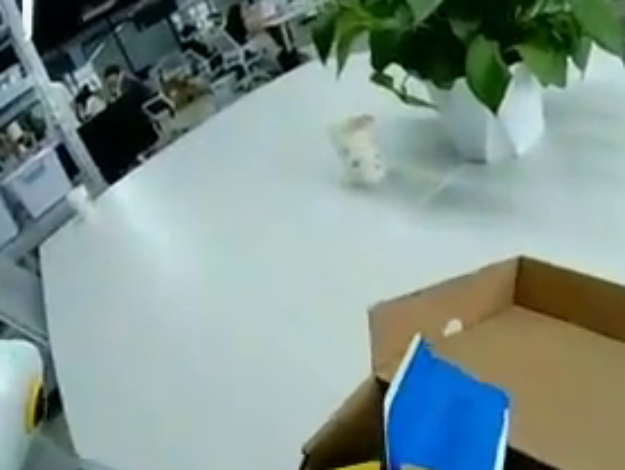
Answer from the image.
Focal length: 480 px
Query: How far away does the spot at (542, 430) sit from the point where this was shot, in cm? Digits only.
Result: 19.7
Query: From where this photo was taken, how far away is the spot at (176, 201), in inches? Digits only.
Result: 38.7
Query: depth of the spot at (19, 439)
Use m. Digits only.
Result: 0.170
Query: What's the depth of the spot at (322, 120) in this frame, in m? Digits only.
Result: 1.022
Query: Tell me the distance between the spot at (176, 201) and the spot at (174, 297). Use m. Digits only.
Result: 0.391
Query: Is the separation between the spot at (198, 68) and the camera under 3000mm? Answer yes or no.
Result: No
